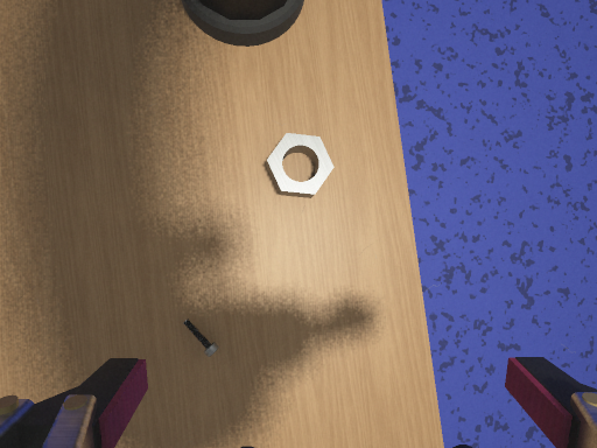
How far does the camera sit from the nut seen at <306, 148>? I need it in inches. A rough figure will do.
=> Close to 11 in.
How far into the scene is the point at <173, 172>, counting from the camera? I need it in inches. A rough figure will do.
=> It's roughly 11 in from the lens.
How far apart, point to point, are the nut seen at <306, 148> and the point at <542, 344>? I need it in inches. A rough figure will do.
=> That's roughly 9 in.
what depth is the point at <118, 121> at
I need it in inches. A rough figure will do.
=> I'd say 11 in.
Give me the direct distance from the point at <173, 172> to the bolt seen at <202, 338>. I need it in inches. A rough figure will do.
=> About 4 in.
How far from the camera would you say the point at <46, 324> is? I need it in inches. A rough figure will do.
=> It's roughly 10 in from the lens.
